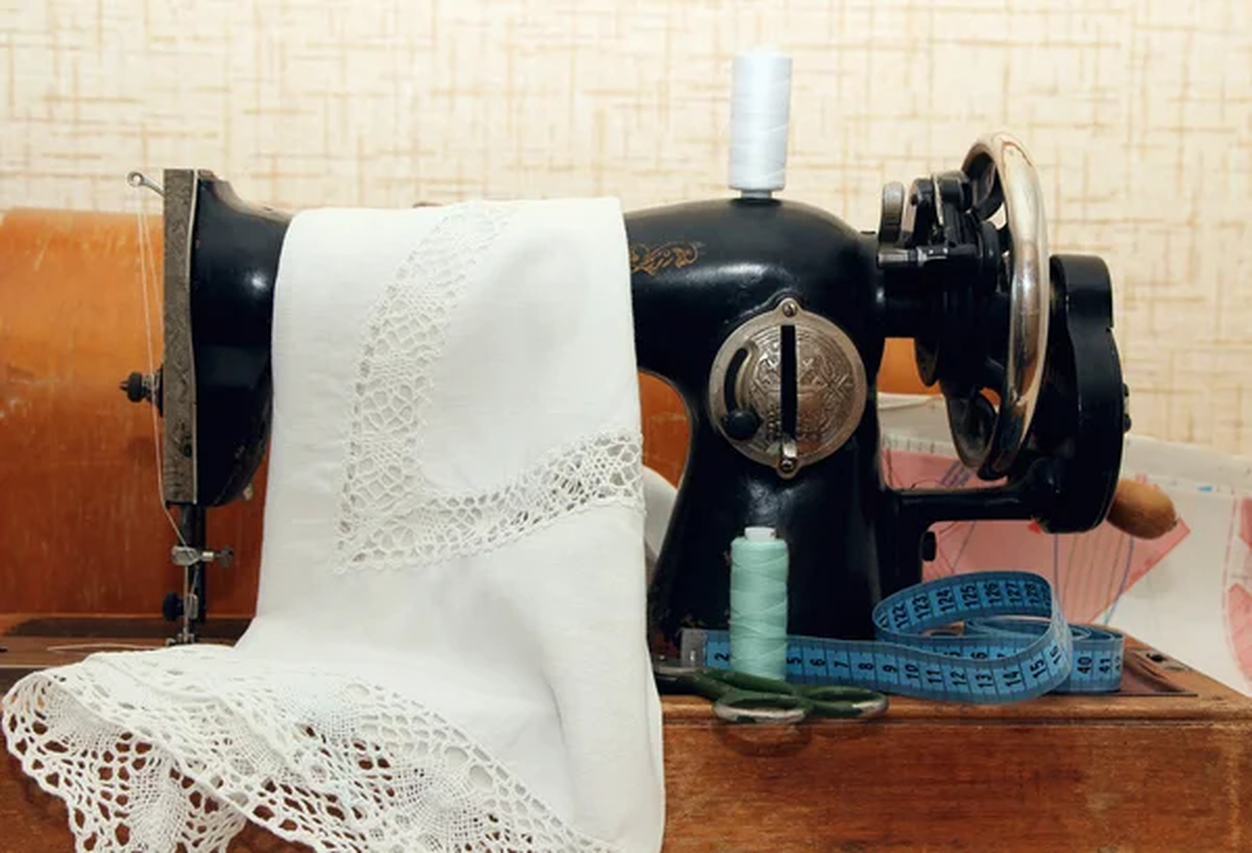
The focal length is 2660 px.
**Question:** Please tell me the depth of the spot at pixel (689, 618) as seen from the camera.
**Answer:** 1132 millimetres.

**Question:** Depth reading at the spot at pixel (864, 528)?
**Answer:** 1138 millimetres.

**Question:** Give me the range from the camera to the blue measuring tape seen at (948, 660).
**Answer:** 1076 millimetres.

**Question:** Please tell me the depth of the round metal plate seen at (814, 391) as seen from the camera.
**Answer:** 1111 millimetres.

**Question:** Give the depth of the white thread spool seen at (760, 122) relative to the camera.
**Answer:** 1144 millimetres.

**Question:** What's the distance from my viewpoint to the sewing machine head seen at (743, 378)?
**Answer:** 1111 millimetres.

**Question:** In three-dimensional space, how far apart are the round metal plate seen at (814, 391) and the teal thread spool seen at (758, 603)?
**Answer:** 94 millimetres.

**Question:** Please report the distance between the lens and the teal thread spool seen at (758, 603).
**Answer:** 1085 millimetres.

